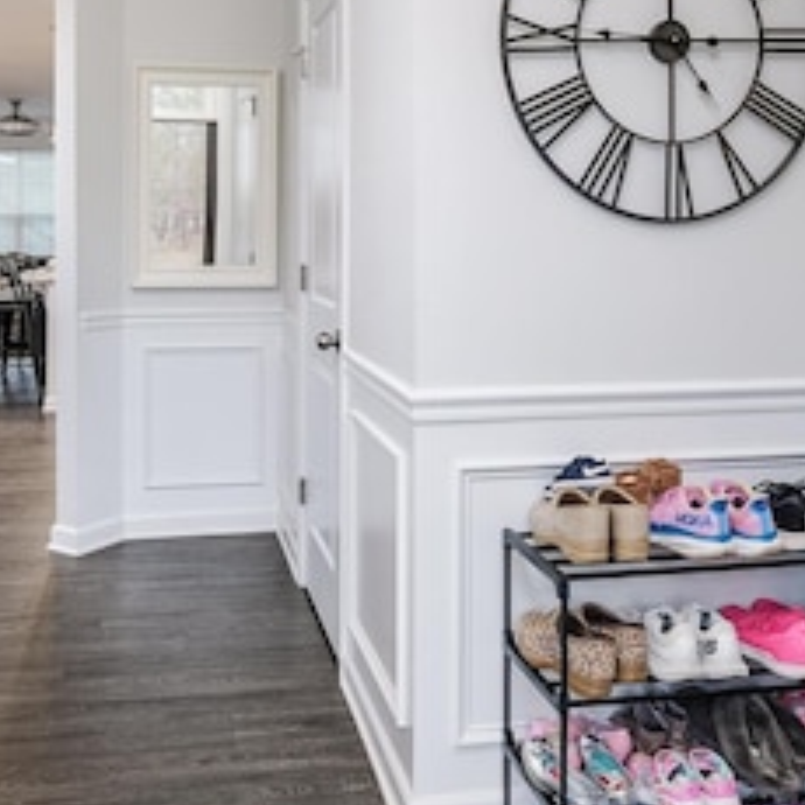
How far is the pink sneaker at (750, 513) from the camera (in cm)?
181.8
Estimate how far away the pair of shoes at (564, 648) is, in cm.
178.1
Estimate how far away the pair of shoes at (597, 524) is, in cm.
178.5
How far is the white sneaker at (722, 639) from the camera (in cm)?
179.1
